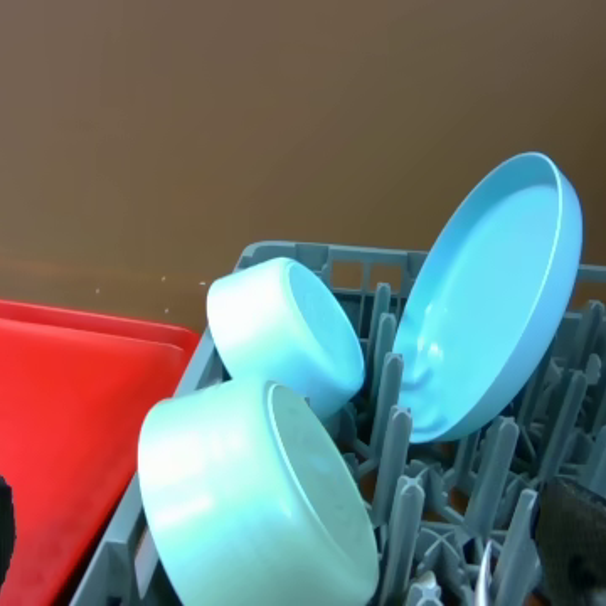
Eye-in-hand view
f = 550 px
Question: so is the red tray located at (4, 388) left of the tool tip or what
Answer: yes

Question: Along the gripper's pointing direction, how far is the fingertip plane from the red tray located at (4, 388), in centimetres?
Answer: 29.0 cm

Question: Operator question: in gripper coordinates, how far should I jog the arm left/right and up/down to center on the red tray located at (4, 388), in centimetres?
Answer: left by 21.6 cm / down by 17.0 cm

